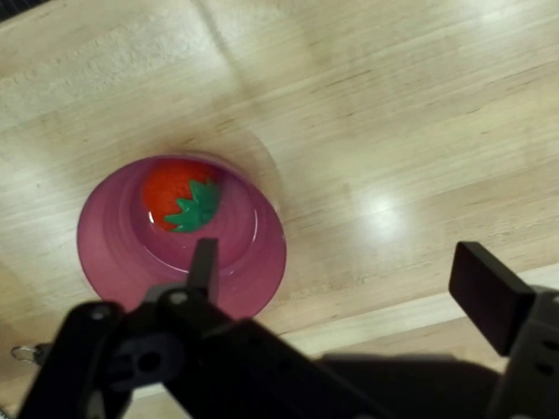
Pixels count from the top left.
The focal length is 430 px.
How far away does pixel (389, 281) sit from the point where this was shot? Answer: approx. 30.6 cm
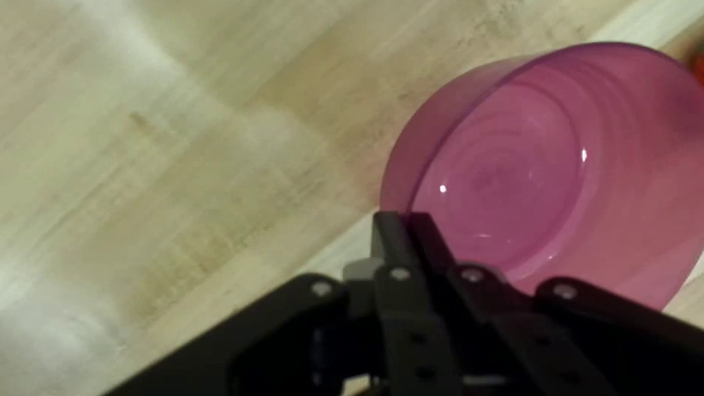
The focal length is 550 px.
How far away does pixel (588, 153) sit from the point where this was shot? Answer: approx. 22.9 cm
